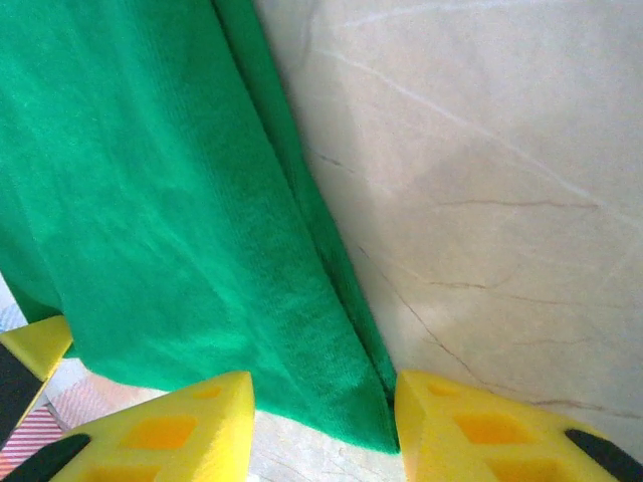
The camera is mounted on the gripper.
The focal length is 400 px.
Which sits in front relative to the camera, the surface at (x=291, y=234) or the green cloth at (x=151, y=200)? surface at (x=291, y=234)
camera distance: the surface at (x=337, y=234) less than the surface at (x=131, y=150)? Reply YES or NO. YES
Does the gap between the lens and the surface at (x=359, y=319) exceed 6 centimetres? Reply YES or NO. YES
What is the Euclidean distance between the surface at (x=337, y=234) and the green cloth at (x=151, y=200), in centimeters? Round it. 6
